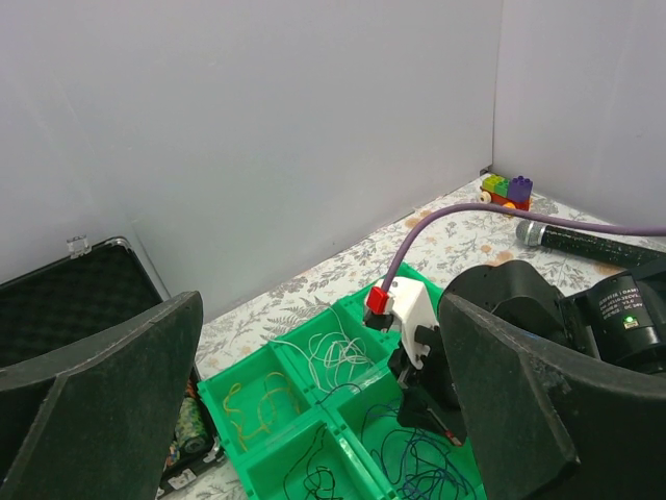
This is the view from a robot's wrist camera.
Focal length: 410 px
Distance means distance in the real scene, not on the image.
Please compute the straight-line distance between the spot at pixel [50, 63] and the spot at pixel [432, 347]. Roughly is fine.
=> 54 centimetres or so.
does the spot at pixel [160, 444] sit closer to the lens than the spot at pixel [50, 63] does
Write 1 for yes and 0 for no.
=> 1
Does the spot at pixel [432, 347] or the spot at pixel [527, 355] sit farther from the camera?
=> The spot at pixel [432, 347] is the farther one.
From the camera's viewpoint, is the spot at pixel [25, 299] closer in than the spot at pixel [592, 288]? Write 1 for yes and 0 for no.
=> 0
Give the depth of the spot at pixel [352, 42] relative to the camera. Roughly is fine.
=> Close to 67 centimetres.
What distance separates the spot at pixel [352, 42] from the spot at pixel [160, 444]? Roughly is fine.
=> Somewhere around 69 centimetres.
